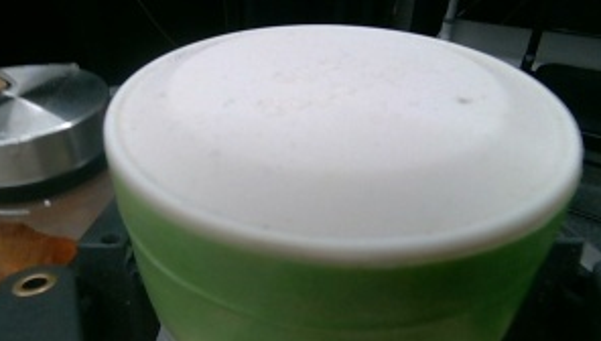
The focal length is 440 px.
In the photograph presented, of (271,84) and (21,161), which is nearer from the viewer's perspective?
(271,84)

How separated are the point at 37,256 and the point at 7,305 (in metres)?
0.088

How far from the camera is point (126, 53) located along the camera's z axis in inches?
57.72

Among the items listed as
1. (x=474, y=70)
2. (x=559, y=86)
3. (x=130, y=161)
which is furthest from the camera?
(x=559, y=86)

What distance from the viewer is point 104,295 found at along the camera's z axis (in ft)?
0.232

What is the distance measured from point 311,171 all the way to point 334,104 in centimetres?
1.6

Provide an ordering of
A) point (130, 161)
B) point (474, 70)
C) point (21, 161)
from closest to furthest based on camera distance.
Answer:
point (130, 161) < point (474, 70) < point (21, 161)

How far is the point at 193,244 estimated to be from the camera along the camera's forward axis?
0.160ft

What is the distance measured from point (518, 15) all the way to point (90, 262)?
6.745ft

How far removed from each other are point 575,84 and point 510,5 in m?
0.664

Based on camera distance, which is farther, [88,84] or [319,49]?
[88,84]

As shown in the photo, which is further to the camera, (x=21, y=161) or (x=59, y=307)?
(x=21, y=161)

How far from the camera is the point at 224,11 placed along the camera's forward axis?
5.640 ft

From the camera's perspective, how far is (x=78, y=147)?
12.8cm

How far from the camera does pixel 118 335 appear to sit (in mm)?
73

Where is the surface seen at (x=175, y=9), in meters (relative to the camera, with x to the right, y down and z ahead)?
(-0.453, -0.584, 1.553)

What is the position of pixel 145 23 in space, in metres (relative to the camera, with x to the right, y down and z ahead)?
(-0.538, -0.509, 1.477)

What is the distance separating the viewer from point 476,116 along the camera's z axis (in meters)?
0.064

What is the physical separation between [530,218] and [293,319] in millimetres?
29

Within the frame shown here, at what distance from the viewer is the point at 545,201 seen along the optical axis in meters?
0.052

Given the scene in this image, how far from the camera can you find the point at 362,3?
195.2 centimetres

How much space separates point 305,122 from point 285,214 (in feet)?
0.057

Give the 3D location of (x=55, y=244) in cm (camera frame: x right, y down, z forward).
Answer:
(-7.8, 2.4, 13.5)
